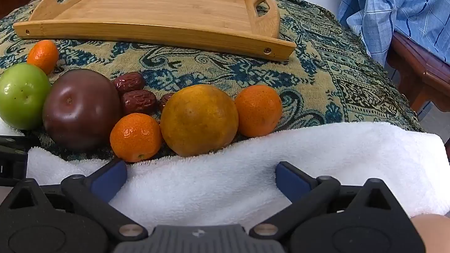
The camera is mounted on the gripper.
(1) How far from the camera would you say the patterned cloth located at column 330, row 81 is in millimetres? Reply in plain English.
Solution: The patterned cloth located at column 330, row 81 has a depth from the camera of 248mm.
(2) What's the actual width across the large yellow-orange fruit located at column 199, row 119 in millimetres? Reply in plain English.
Solution: The large yellow-orange fruit located at column 199, row 119 is roughly 51mm across.
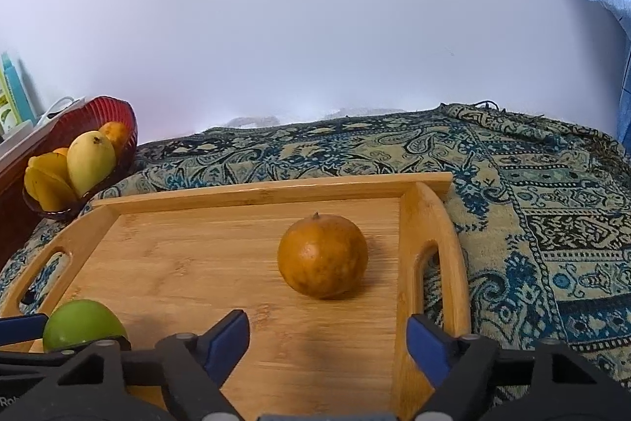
(3) How far from the camera would you say the wooden tray is in millimetres? Reply in plain English.
Solution: The wooden tray has a depth from the camera of 286mm.
(4) What's the actual width across the brownish-orange fruit located at column 323, row 251 in millimetres? Reply in plain English.
Solution: The brownish-orange fruit located at column 323, row 251 is roughly 53mm across.
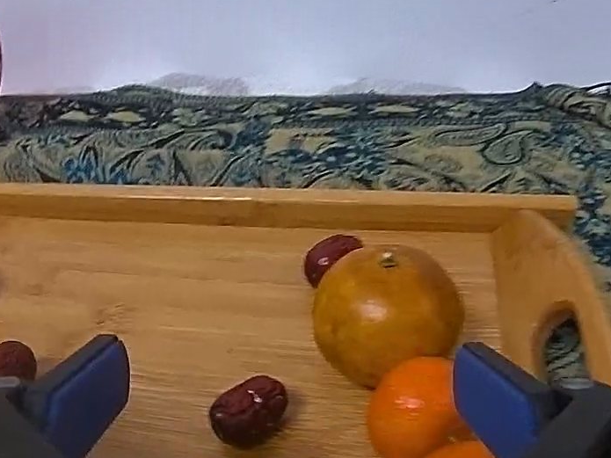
(5) How far from the camera would you say the dark purple fruit located at column 244, row 416 is in millimetres? Reply in plain English.
Solution: The dark purple fruit located at column 244, row 416 has a depth from the camera of 211mm.
(6) What's the actual width across the dark purple fruit located at column 244, row 416 in millimetres? Reply in plain English.
Solution: The dark purple fruit located at column 244, row 416 is roughly 28mm across.
